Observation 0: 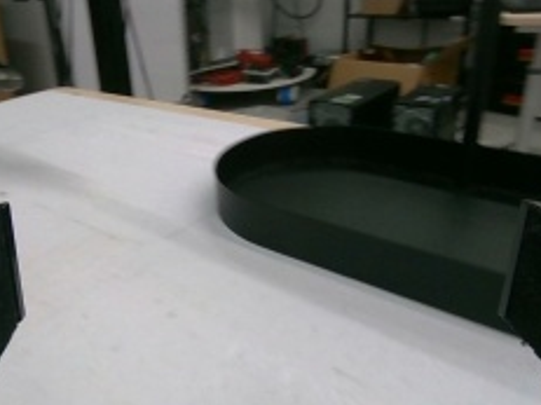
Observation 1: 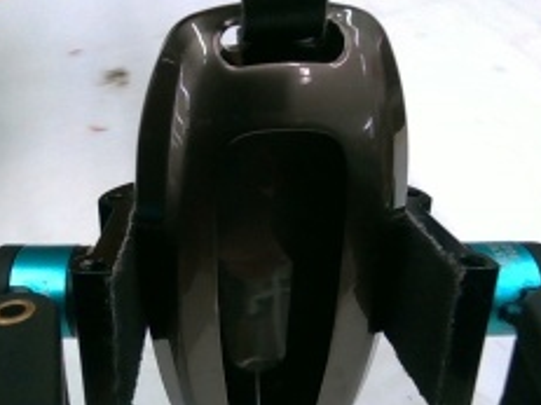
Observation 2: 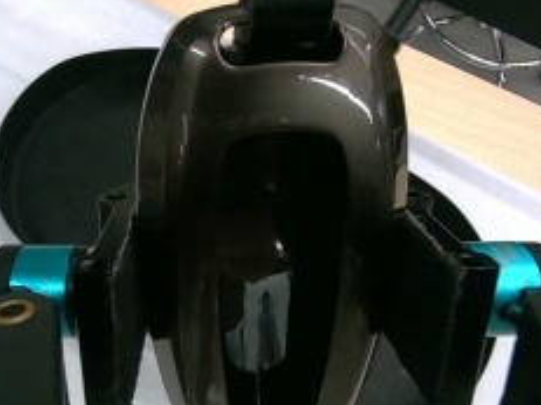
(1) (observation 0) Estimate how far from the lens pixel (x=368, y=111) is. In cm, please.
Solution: 182.0
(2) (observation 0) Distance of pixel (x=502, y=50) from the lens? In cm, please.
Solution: 249.2
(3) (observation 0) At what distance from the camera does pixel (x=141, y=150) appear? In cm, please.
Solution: 47.2
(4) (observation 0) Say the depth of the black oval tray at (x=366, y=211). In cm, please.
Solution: 35.2
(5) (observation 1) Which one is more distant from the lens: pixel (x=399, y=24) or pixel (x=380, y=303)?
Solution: pixel (x=399, y=24)
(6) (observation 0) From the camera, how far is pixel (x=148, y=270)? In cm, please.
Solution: 28.8
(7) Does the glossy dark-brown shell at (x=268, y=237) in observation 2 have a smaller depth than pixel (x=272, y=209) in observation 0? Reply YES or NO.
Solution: YES
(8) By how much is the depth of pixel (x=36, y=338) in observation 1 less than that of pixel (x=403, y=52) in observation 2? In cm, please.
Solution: 34.5
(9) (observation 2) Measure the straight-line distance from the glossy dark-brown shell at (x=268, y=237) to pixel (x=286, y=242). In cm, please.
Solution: 0.3
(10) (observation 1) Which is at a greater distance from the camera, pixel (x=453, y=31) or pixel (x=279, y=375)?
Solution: pixel (x=453, y=31)
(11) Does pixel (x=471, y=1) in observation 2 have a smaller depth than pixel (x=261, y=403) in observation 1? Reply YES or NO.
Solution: NO
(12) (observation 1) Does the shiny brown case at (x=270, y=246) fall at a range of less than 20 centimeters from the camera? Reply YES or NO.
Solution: YES
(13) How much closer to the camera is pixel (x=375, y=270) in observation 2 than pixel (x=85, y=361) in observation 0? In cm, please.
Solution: 13.3
